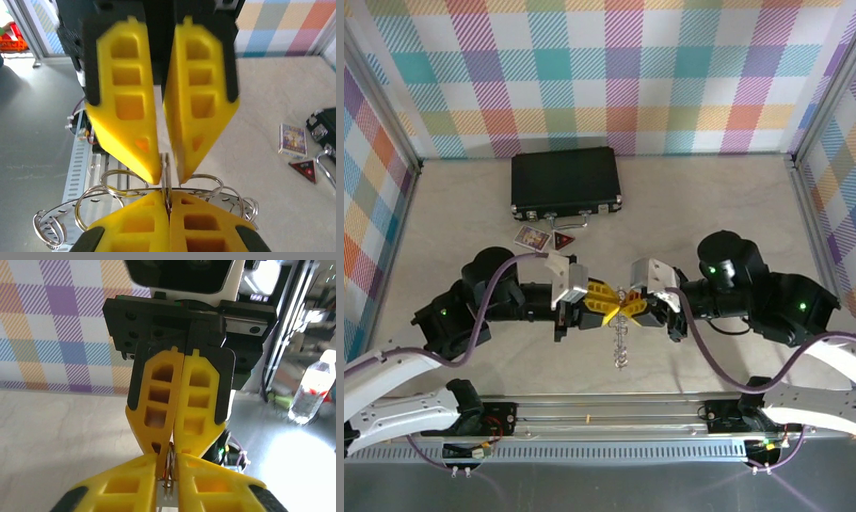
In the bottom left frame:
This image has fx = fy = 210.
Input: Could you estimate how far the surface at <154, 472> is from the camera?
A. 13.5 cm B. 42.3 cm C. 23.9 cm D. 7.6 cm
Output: D
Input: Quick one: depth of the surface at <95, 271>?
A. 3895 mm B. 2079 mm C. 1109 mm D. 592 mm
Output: D
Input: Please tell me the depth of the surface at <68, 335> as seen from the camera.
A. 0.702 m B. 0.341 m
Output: A
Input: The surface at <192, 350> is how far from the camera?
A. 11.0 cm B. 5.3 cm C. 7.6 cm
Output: A
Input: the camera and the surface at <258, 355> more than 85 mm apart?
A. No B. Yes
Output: B
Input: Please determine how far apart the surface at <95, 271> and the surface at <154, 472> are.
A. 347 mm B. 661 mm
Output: B
